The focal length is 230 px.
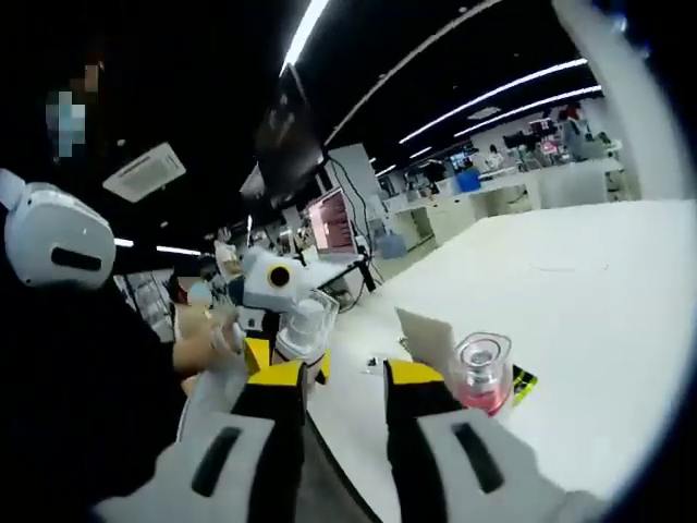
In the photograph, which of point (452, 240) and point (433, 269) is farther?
point (452, 240)

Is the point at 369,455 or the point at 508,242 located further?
the point at 508,242

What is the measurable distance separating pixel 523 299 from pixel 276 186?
0.939 metres

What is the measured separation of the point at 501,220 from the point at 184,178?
375.3 cm

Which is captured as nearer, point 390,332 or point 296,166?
point 390,332

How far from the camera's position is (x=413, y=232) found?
3.890 meters

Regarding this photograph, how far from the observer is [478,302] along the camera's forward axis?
0.436 metres

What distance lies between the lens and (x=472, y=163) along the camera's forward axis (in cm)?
447.8

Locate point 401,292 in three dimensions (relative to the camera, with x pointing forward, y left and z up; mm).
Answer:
(676, -168, -96)

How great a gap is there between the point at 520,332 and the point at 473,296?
186 mm

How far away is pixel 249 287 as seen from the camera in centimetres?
24.6

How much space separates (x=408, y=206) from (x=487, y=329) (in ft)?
11.323

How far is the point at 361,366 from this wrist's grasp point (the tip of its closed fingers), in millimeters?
328

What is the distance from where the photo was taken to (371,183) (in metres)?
4.654

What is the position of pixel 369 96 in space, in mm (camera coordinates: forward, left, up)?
(2847, -366, 2521)

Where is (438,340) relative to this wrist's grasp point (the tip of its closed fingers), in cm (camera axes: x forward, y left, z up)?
(1.7, -5.3, 0.0)

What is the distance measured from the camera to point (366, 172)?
15.284ft

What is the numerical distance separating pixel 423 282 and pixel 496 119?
528.7 centimetres

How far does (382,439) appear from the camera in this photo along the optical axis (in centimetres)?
23.1

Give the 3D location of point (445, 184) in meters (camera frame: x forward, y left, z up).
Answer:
(2.707, -1.321, 1.005)

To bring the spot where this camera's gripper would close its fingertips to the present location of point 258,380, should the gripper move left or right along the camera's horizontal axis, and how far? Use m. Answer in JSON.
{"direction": "left", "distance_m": 0.047}

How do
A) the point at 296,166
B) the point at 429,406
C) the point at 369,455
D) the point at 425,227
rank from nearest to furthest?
the point at 429,406, the point at 369,455, the point at 296,166, the point at 425,227

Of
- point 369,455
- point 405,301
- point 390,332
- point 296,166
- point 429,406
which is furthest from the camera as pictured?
point 296,166

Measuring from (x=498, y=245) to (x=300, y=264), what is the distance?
2.274ft

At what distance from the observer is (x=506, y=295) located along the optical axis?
0.396 metres

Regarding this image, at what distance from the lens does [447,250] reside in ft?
2.803

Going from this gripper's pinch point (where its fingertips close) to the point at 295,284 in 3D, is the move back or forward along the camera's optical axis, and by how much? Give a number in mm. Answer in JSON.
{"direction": "forward", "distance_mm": 137}
